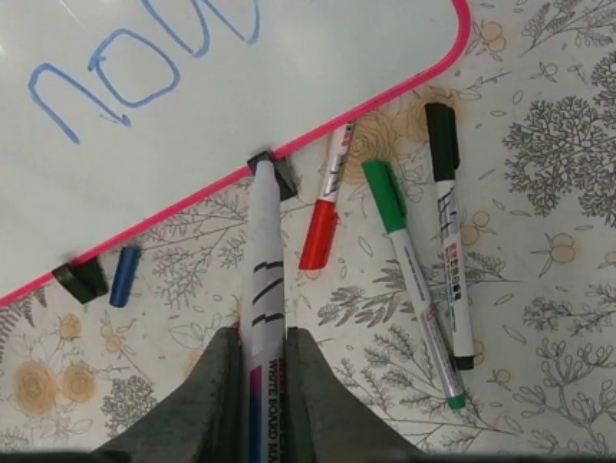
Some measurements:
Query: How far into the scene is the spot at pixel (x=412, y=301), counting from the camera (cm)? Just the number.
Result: 33.9
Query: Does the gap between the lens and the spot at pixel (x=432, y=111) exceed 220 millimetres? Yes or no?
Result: Yes
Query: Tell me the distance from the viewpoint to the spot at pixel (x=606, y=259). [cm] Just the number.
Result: 31.6
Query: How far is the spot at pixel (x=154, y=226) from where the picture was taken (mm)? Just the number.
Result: 403
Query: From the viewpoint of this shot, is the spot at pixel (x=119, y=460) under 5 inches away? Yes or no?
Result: Yes
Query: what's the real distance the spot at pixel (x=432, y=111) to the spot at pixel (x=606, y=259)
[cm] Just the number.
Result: 11.5
